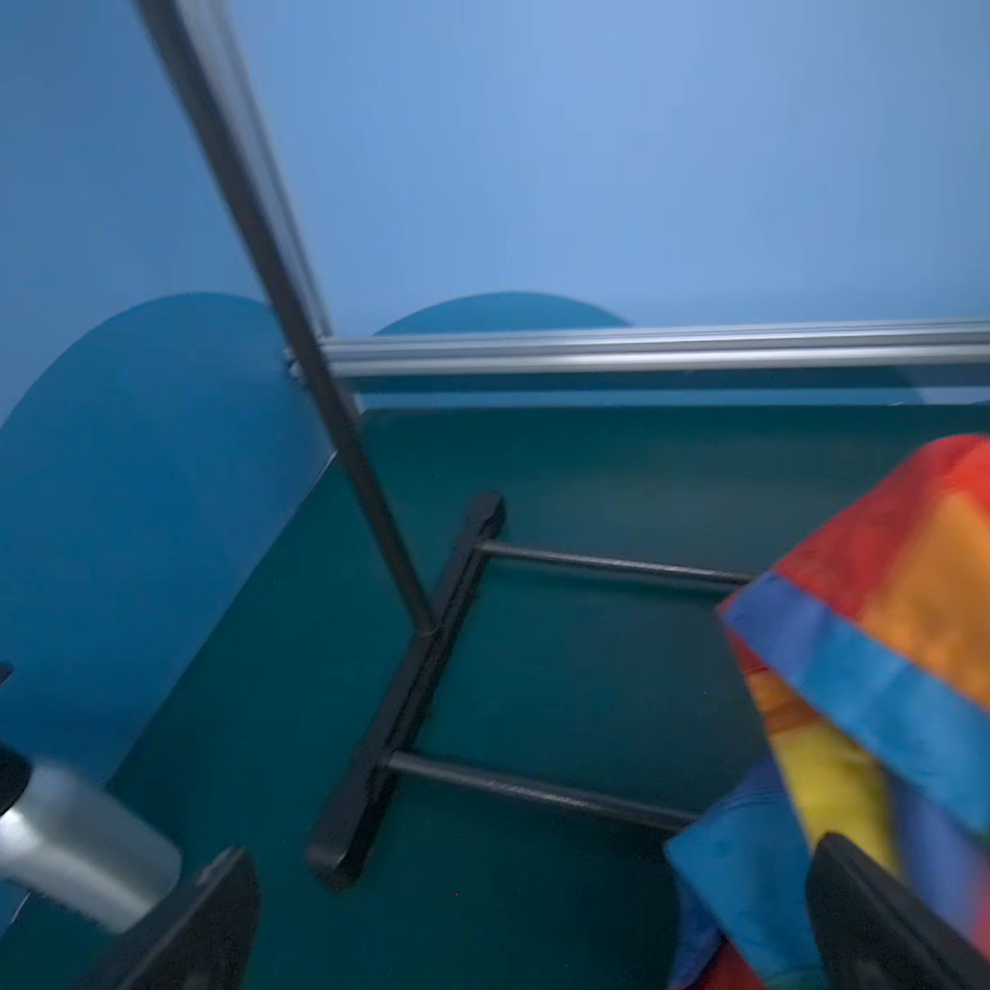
Query: Where does the round metal bottle at (63,832) sit, left or right, with respect to the gripper? Reply in plain English.
Result: My answer: left.
Query: Forward gap along the gripper's pointing direction between gripper tips and the round metal bottle at (63,832)? Reply in plain English.
Result: Approx. 4.3 inches.
